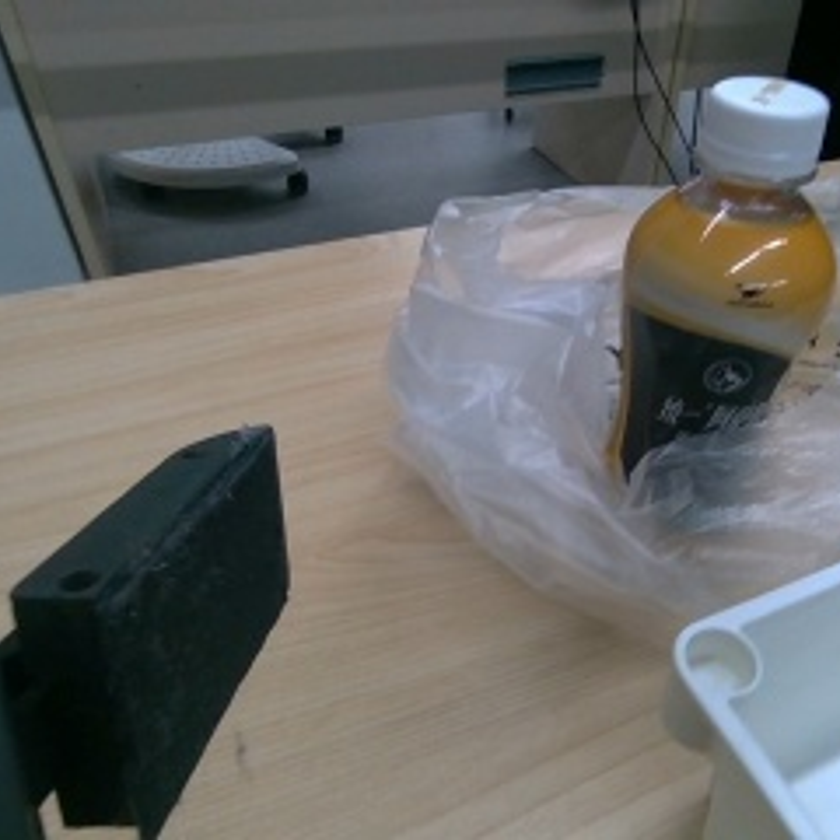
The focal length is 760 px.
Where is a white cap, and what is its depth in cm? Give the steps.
Location: (764, 113)
Opposite edges: (704, 120), (819, 135)
Apparent size = sqrt((819 - 704)**2 + (135 - 120)**2) = 116 px
Real size ~ 2.8 cm
Depth = focal length * real size / apparent size = 760 * 2.8 / 116 = 18.3 cm
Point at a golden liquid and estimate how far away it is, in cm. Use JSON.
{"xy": [729, 260], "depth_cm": 19.5}
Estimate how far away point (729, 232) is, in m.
0.195
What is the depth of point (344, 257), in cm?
45.3
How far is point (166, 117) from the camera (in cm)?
125.7
